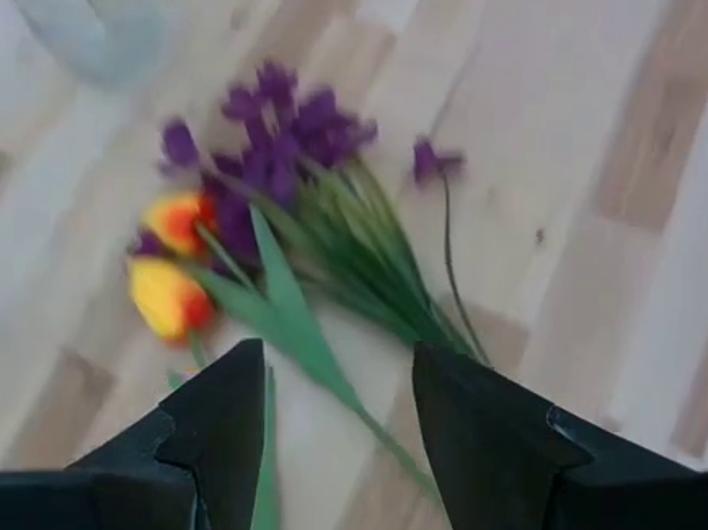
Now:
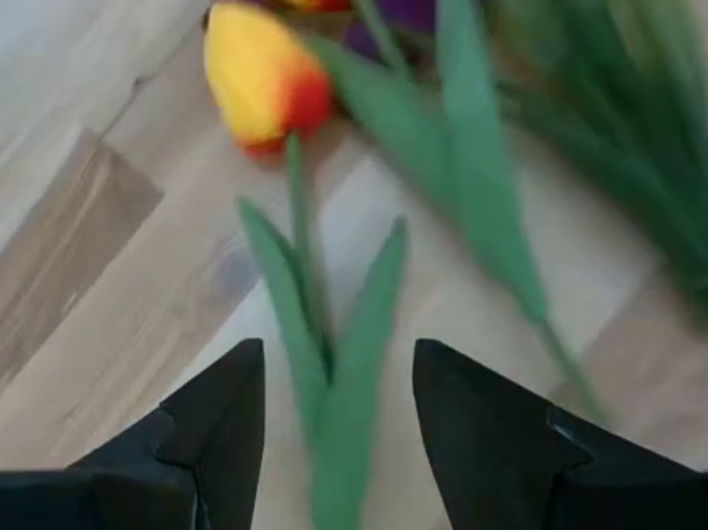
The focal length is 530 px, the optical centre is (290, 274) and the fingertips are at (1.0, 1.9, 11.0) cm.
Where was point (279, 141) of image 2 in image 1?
[185, 334]
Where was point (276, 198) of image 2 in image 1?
[189, 365]
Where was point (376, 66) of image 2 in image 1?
[231, 281]
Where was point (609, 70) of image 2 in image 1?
[348, 259]
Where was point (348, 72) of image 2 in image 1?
[216, 287]
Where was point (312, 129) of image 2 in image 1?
[201, 322]
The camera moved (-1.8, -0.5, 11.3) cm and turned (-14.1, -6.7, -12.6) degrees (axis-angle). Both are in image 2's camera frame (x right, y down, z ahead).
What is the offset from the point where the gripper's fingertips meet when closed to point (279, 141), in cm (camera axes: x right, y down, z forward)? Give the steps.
Same point in image 1: (185, 334)
Lens distortion: small
Without the rotation = (185, 334) rotated by (14.1, 6.7, 12.6) degrees = (251, 186)
Parallax in y = 186 − 141 = 45 px
Pixels from centre = 186 − 274 = -88 px
Depth = (focal length × move down − pixels from centre × move ahead) / parallax = (530 × (-0.5) − (-88) × 11.3) / 45 = (-265 − (-994.4)) / 45 = 729.4 / 45 = 16.2 cm
Right of the camera = (x − centre x) × depth / focal length = (279 − 290) × 16.2 / 530 = -0.3 cm
Down from the camera = (y − centre y) × depth / focal length = (141 − 274) × 16.2 / 530 = -4.1 cm
From the fingertips = (right, down, depth) − fingertips = (-0.3, -4.1, 16.2) − (1.0, 1.9, 11.0) = (-1.3, -6.0, 5.2) cm
Is that point where the fingertips would close? no
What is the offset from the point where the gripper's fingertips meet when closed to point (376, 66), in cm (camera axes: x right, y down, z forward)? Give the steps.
Same point in image 1: (231, 281)
Lens distortion: small
Without the rotation = (231, 281) rotated by (14.1, 6.7, 12.6) degrees = (307, 143)
Parallax in y = 143 − 66 = 77 px
Pixels from centre = 143 − 274 = -131 px
Depth = (focal length × move down − pixels from centre × move ahead) / parallax = (530 × (-0.5) − (-131) × 11.3) / 77 = (-265 − (-1480.3)) / 77 = 1215.3 / 77 = 15.8 cm
Right of the camera = (x − centre x) × depth / focal length = (376 − 290) × 15.8 / 530 = 2.6 cm
Down from the camera = (y − centre y) × depth / focal length = (66 − 274) × 15.8 / 530 = -6.2 cm
From the fingertips = (right, down, depth) − fingertips = (2.6, -6.2, 15.8) − (1.0, 1.9, 11.0) = (1.6, -8.1, 4.8) cm
Is that point where the fingertips would close? no
